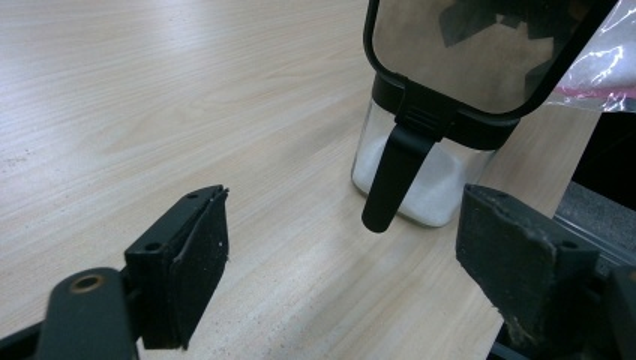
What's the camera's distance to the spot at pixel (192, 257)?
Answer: Estimated at 7.4 cm.
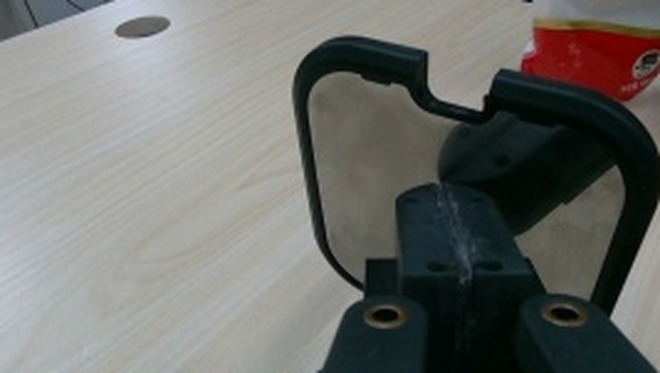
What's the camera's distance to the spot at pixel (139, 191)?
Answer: Estimated at 34.1 cm.
